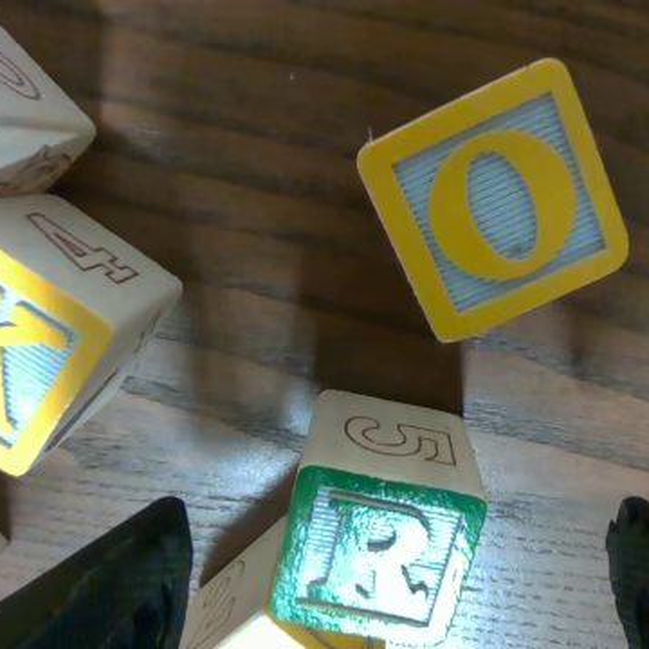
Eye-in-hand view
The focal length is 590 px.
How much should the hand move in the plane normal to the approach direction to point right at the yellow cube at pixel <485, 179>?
Right: 1.3 cm, up: 5.5 cm

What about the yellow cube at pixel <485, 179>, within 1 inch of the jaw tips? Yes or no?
No

